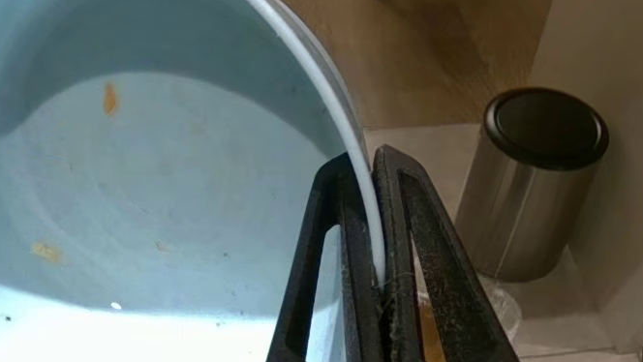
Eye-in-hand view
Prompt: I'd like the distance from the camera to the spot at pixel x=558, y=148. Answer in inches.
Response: approximately 40.0 in

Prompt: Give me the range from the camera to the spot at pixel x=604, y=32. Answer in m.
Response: approximately 1.068 m

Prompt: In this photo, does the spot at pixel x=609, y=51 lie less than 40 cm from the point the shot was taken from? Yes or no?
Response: no

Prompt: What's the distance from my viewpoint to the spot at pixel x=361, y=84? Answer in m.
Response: approximately 1.647 m

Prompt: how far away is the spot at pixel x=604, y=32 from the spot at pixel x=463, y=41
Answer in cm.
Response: approximately 74.9 cm

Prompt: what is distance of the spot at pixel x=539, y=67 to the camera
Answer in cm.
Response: approximately 131.7 cm

